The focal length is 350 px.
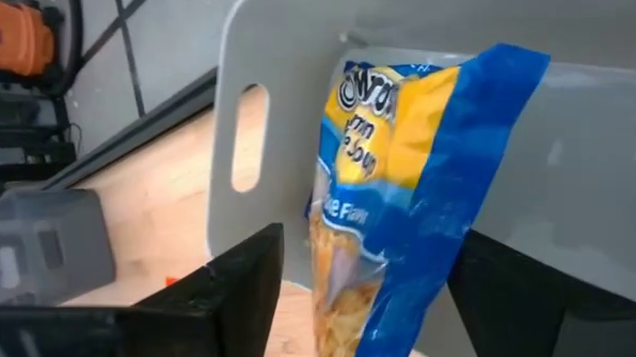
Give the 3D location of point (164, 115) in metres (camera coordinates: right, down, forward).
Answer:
(-0.135, -0.056, 0.308)

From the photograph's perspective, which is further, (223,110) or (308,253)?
(308,253)

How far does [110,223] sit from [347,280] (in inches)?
16.67

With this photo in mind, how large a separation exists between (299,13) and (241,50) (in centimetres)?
3.1

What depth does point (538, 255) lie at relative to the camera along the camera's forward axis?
0.154 metres

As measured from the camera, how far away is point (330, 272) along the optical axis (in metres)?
0.095

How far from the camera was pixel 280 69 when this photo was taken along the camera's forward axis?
0.564ft

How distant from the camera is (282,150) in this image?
7.59 inches

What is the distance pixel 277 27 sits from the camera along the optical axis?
0.501ft

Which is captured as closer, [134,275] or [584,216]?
[584,216]

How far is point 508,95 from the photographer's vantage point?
0.234 feet

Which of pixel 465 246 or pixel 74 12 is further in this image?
pixel 74 12

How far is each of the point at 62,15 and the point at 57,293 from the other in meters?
2.742

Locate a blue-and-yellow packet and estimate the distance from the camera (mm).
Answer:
(400, 197), 79 mm

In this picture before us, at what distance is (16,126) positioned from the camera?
2.405 m

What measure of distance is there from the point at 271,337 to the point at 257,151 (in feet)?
0.487

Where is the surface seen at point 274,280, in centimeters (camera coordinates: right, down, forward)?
(-1.1, 2.7, 9.2)

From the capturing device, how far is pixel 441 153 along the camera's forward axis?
74 mm
